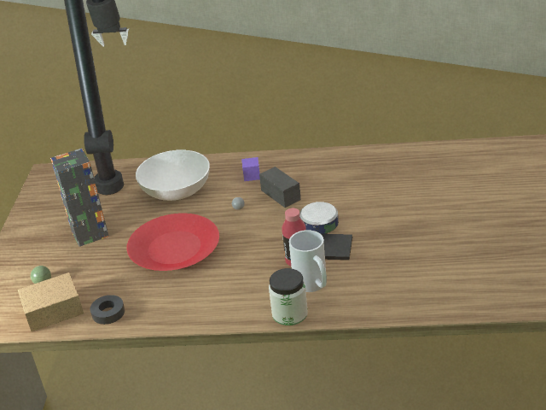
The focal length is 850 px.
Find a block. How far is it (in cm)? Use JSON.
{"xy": [251, 169], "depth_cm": 206.6}
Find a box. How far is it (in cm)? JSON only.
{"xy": [50, 301], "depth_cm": 170.2}
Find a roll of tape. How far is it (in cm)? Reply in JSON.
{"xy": [109, 314], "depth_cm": 170.1}
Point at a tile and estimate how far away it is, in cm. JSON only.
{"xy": [337, 246], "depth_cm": 182.8}
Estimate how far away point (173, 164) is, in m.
2.126
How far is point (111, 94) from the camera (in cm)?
450.9
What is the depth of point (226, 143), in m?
3.985
